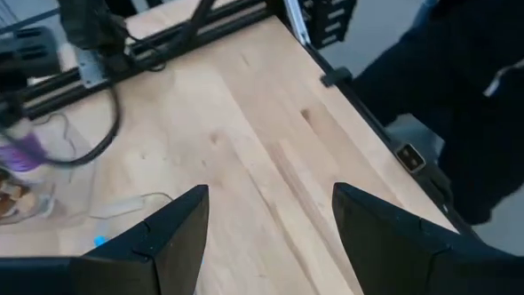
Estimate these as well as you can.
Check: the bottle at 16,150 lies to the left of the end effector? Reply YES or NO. YES
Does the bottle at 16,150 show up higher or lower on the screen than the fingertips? The bottle at 16,150 is higher in the frame.
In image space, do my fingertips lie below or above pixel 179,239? In the picture, the fingertips are above pixel 179,239.
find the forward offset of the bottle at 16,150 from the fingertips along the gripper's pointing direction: Projected onto the approach axis, the distance from the fingertips to the bottle at 16,150 comes to 25.8 cm.
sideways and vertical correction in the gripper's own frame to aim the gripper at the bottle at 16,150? To center the bottle at 16,150 on the tool axis, the gripper moves 31.4 cm left and 8.5 cm down.
